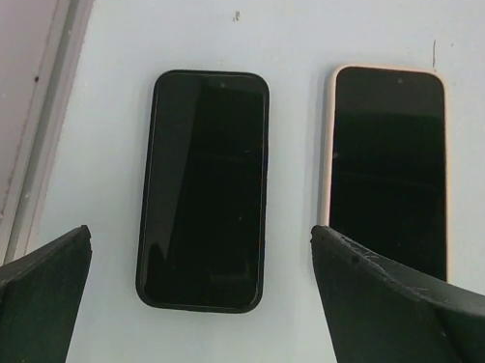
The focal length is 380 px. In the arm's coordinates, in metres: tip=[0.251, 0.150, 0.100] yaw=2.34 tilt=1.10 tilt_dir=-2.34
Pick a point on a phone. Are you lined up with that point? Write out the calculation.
Phone: pixel (202, 239)
Going straight down, the gripper lands at: (208, 247)
Offset right in the picture ~ -0.004 m
Offset up in the picture ~ 0.005 m
Picture right, in the arm's axes = (cos(yaw), sin(yaw)) = (cos(2.34), sin(2.34)) = (-0.696, 0.718)
Picture up, in the arm's axes = (-sin(yaw), cos(yaw)) = (-0.718, -0.696)
Move = offset right * picture right + offset up * picture up = -0.004 * (-0.696, 0.718) + 0.005 * (-0.718, -0.696) = (-0.001, -0.006) m
Target = tip + move = (0.251, 0.150) + (-0.001, -0.006) = (0.250, 0.144) m
Distance to move = sqrt((-0.001)**2 + (-0.006)**2) = 0.006 m
Lined up (within 0.02 m)? 0.006 < 0.02, so yes
